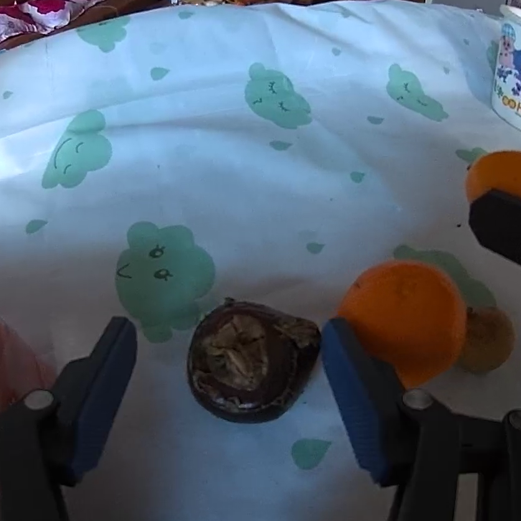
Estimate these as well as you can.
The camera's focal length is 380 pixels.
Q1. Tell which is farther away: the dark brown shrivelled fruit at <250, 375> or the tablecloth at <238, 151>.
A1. The tablecloth, I'd say.

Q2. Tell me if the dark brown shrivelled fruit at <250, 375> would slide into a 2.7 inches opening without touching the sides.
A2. Yes

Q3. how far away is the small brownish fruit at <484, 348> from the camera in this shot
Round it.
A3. Looks like 4 inches.

